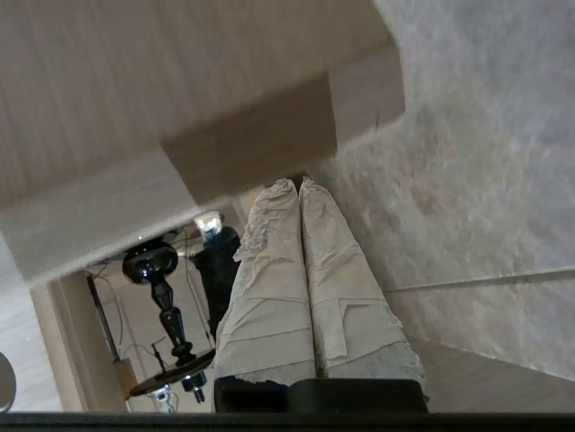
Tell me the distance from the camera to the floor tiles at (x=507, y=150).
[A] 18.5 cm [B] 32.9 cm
A

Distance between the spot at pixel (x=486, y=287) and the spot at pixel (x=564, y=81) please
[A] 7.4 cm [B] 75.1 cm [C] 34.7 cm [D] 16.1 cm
D

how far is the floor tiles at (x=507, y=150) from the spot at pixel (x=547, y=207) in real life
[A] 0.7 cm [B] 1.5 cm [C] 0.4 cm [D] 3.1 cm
D

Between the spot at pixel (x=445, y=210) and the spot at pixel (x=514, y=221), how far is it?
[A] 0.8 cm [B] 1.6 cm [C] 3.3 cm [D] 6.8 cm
D

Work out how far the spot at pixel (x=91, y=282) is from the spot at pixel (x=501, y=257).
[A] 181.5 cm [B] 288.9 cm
A

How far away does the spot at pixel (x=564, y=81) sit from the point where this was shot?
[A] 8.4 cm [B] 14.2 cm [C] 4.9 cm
B

